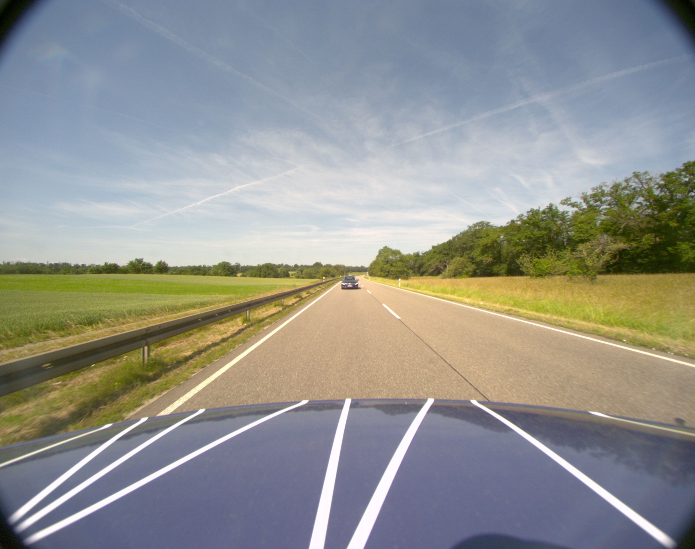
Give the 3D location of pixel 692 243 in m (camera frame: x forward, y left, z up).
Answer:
(37.58, -52.89, 5.26)

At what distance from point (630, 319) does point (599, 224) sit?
54561mm

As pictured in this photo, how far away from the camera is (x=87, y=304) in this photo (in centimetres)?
2199

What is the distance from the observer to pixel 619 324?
24.8ft

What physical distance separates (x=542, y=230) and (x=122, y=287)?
320 ft

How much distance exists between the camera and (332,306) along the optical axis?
12942mm

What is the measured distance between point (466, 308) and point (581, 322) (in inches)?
155

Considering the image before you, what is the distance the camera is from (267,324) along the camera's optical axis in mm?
8239

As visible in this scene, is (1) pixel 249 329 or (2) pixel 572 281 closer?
(1) pixel 249 329

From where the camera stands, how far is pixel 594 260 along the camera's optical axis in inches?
738

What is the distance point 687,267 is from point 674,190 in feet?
39.3

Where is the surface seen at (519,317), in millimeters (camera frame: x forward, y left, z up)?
(8843, -6197, -1458)

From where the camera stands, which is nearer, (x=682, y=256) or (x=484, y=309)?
(x=484, y=309)

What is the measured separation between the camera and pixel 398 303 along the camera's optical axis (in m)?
13.6

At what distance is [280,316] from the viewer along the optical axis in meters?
9.64

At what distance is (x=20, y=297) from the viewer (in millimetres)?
25422

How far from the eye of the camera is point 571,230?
63.7m

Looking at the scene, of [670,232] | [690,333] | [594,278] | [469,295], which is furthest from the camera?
[670,232]

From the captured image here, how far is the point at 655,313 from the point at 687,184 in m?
51.4

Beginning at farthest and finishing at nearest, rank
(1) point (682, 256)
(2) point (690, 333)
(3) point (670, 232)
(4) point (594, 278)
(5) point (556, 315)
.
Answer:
(3) point (670, 232), (1) point (682, 256), (4) point (594, 278), (5) point (556, 315), (2) point (690, 333)

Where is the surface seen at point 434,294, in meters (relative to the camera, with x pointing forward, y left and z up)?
(19.94, -6.98, -1.38)

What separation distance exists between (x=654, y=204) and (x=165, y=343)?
65.8m

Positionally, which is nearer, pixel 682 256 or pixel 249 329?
pixel 249 329
